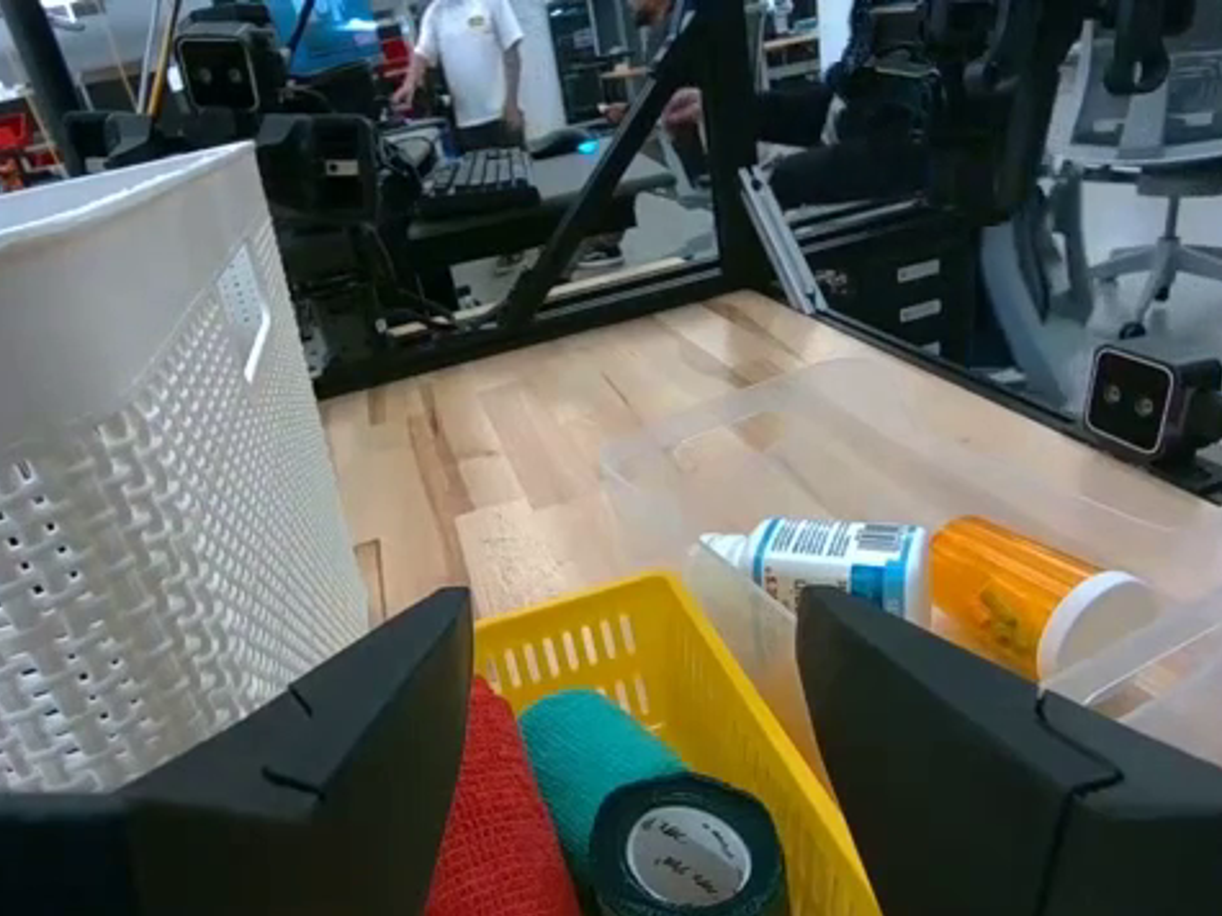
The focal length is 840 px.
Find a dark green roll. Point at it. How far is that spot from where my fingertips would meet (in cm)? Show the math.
Where the fingertips would meet: at (642, 620), depth ≈ 11.0 cm
Dark green roll: at (688, 865), depth ≈ 20.6 cm
Ahead = object depth - fingertip depth = 20.6 - 11.0 = 9.6 cm
Right of the fingertips ≈ 2.0 cm
Down from the fingertips ≈ 7.8 cm
Distance = √(ahead² + right² + down²) = √(9.6² + 2.0² + 7.8²) = 12.5 cm
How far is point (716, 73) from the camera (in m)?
0.715
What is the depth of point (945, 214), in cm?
82.8
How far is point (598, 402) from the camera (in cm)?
62.6
